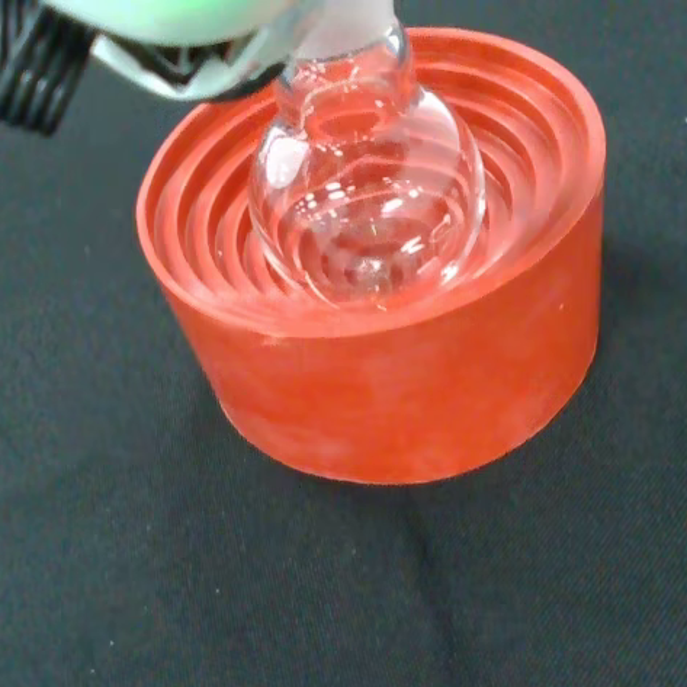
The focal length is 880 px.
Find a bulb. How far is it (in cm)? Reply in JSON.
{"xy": [366, 180], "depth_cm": 17.1}
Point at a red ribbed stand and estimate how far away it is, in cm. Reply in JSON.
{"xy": [413, 392], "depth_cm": 16.2}
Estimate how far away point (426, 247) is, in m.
0.174
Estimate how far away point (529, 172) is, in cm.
18.2
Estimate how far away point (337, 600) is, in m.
0.171
